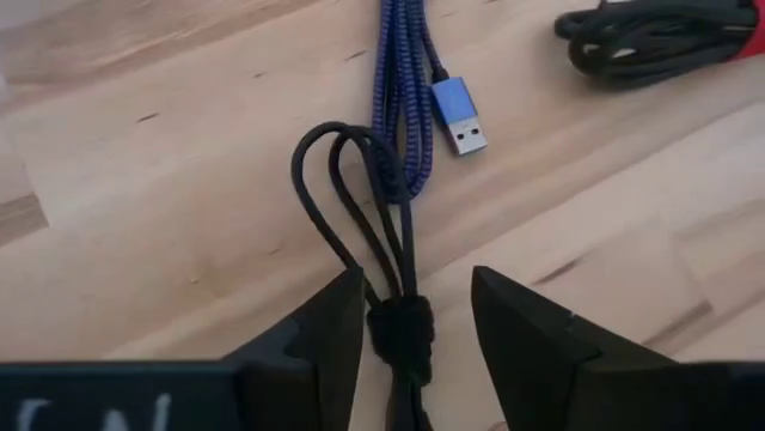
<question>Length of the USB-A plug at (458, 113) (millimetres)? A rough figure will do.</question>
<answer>31</answer>
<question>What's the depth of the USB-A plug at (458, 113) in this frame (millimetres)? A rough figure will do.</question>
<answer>155</answer>
